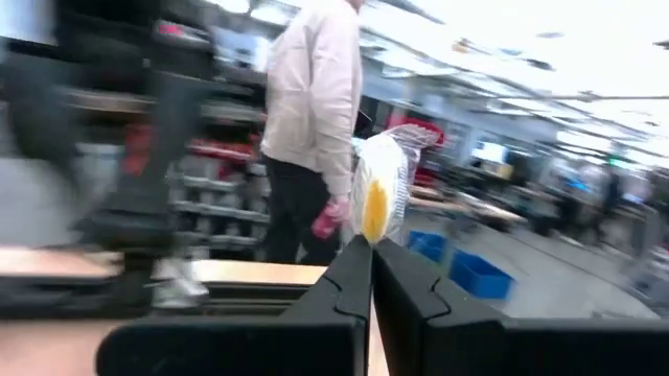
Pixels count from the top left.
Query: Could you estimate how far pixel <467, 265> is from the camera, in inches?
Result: That's 120.1 in.
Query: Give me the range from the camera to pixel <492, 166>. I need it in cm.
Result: I'd say 501.6 cm.
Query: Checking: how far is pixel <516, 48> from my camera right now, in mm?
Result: Roughly 4374 mm from the viewpoint.
